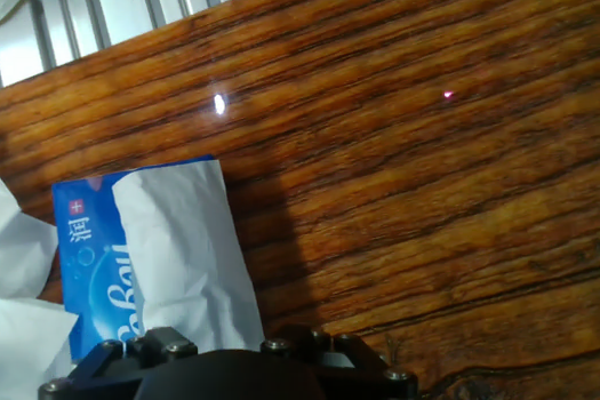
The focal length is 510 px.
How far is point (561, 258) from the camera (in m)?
0.303
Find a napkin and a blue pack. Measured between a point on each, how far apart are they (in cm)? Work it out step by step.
Napkin: at (192, 284), depth ≈ 25.7 cm
Blue pack: at (93, 245), depth ≈ 28.1 cm
Offset in the image plane ≈ 5.9 cm
Depth offset = 28.1 − 25.7 = 2.4 cm
Total distance = √(offset in the image plane² + depth offset²) = √(5.9² + 2.4²) = 6.4 cm
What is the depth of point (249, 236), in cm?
32.3
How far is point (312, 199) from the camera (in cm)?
32.3
